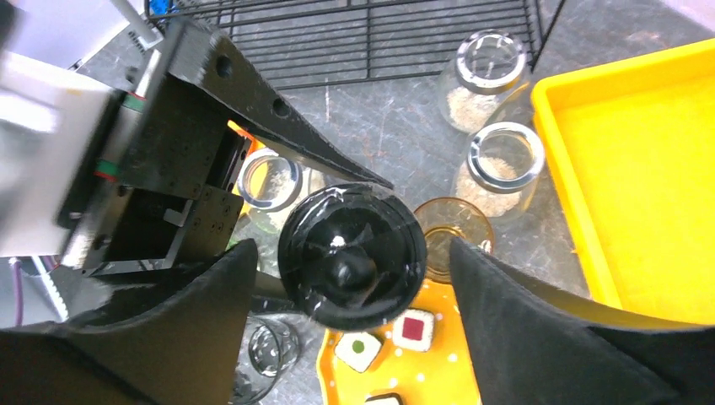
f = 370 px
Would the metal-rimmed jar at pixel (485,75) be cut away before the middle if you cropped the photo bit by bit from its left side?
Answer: No.
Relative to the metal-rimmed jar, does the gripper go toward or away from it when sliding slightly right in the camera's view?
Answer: Toward.
